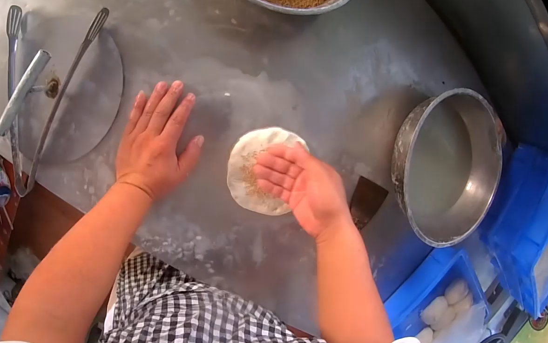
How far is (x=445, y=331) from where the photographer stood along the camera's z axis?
26.51 inches

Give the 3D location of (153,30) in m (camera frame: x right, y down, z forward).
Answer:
(-0.165, -0.214, 0.361)

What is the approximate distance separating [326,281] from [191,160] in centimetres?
25.3

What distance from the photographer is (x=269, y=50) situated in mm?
406

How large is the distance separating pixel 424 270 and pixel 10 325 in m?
0.731

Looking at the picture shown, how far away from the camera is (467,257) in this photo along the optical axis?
0.526 meters

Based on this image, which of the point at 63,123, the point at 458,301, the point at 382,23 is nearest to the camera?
the point at 63,123

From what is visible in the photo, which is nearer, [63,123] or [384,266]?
[63,123]

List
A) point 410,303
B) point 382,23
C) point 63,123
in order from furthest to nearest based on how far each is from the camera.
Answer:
point 410,303, point 382,23, point 63,123

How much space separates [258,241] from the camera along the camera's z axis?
18.87 inches

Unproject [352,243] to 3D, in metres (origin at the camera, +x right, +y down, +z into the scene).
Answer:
(0.106, 0.092, 0.362)

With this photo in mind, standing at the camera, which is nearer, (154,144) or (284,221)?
(154,144)

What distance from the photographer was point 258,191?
1.449 ft

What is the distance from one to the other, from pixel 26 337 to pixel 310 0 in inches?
21.46

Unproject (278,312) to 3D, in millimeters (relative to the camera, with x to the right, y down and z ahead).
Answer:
(16, 289, 544)

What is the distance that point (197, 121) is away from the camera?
16.23 inches

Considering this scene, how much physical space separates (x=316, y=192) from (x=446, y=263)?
396 millimetres

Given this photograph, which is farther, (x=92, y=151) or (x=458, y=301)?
(x=458, y=301)

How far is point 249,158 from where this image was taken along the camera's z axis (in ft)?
1.387

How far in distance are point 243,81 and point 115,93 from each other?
0.189m

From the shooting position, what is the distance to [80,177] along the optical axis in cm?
38.4

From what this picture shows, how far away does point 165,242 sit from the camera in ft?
1.453

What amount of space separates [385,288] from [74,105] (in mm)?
696
